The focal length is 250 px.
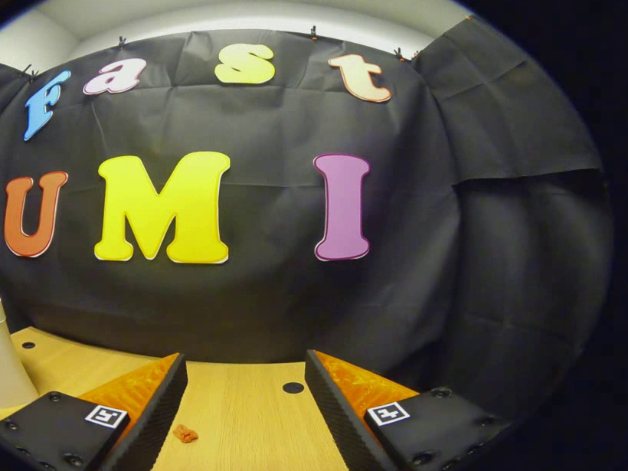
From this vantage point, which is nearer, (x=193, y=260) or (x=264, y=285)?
(x=193, y=260)

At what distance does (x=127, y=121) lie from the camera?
1.531 feet

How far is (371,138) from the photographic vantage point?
0.669 meters

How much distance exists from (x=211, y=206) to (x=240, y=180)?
9.9 cm

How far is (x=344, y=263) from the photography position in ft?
2.000

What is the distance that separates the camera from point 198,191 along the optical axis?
1.670ft

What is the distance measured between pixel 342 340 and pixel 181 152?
717 millimetres

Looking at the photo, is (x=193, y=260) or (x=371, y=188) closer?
(x=193, y=260)

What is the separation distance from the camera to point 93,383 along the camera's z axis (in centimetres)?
29.3

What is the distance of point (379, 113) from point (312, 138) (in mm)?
289

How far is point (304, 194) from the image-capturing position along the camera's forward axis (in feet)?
1.902

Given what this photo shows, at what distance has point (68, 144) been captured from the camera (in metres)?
0.386

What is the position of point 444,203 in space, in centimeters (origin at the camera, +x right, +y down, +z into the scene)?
(44.2, -12.0, 72.5)

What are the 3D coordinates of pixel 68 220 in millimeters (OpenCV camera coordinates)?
(-628, -57, 396)

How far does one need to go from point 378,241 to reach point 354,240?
8.0 cm

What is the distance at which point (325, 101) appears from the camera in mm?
658

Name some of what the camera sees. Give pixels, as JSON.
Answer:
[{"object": "small orange crumpled paper", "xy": [184, 432]}]

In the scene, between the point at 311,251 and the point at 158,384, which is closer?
the point at 158,384
